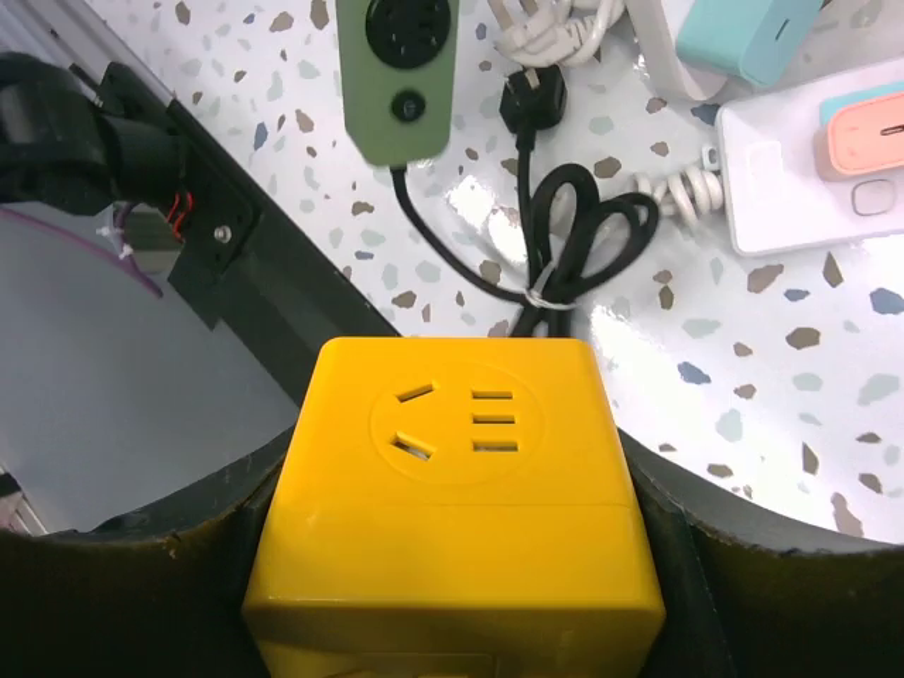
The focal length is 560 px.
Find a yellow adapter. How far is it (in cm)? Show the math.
Position in the image: (454, 530)
Opposite edges: (271, 507), (637, 507)
Size in pixels = 637 − 271 = 366 px
Actual size ≈ 5.7 cm
Distance from the camera = focal length × actual size / size in pixels = 560 × 5.7 / 366 = 8.7 cm
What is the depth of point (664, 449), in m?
0.344
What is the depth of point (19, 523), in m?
0.679
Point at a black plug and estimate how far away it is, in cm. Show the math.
Position in the image: (534, 95)
Opposite edges: (529, 68), (536, 131)
Size in pixels = √((536 − 529)² + (131 − 68)²) = 63 px
Actual size ≈ 3.6 cm
Distance from the camera = focal length × actual size / size in pixels = 560 × 3.6 / 63 = 32.0 cm
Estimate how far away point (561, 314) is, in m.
0.345
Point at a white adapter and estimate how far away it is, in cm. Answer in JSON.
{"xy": [660, 41], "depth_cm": 26.6}
